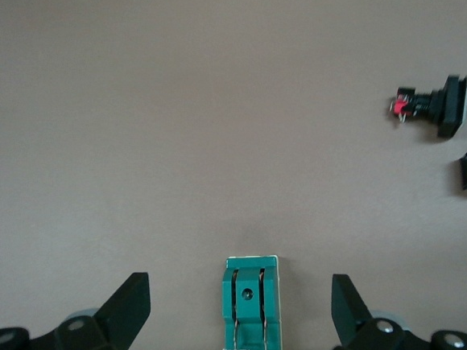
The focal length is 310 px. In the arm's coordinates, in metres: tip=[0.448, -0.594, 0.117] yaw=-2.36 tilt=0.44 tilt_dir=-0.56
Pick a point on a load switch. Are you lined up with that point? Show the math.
Load switch: at (251, 302)
Going straight down, the gripper lands at: (258, 289)
Error right in the picture ≈ -0.006 m
Error up in the picture ≈ -0.010 m
Picture right, in the arm's axes = (cos(yaw), sin(yaw)) = (cos(-2.36), sin(-2.36)) = (-0.710, -0.704)
Picture up, in the arm's axes = (-sin(yaw), cos(yaw)) = (0.704, -0.710)
Move = error right · picture right + error up · picture up = -0.006 · (-0.710, -0.704) + (-0.010) · (0.704, -0.710) = (-0.003, 0.011) m
New position = tip + move = (0.448, -0.594) + (-0.003, 0.011) = (0.445, -0.583) m
Length of the move = √((-0.003)² + 0.011²) = 0.011 m
Lined up (within 0.02 m)? 0.011 < 0.02, so yes
